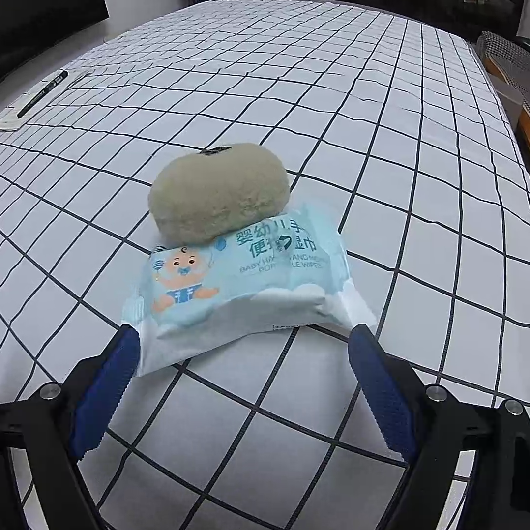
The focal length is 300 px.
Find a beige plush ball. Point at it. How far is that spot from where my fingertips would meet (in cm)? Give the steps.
Where the fingertips would meet: at (246, 339), depth ≈ 12.9 cm
Beige plush ball: at (205, 194), depth ≈ 12.8 cm
Ahead = object depth - fingertip depth = 12.8 - 12.9 = -0.1 cm
Right of the fingertips ≈ -1.7 cm
Down from the fingertips ≈ -6.3 cm
Distance = √(ahead² + right² + down²) = √((-0.1)² + (-1.7)² + (-6.3)²) = 6.5 cm
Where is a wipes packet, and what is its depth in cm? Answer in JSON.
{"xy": [279, 272], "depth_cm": 12.2}
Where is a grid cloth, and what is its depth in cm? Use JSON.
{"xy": [246, 450], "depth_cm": 11.1}
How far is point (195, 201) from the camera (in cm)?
12.8
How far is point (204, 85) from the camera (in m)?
0.296
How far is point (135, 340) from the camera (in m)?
0.108
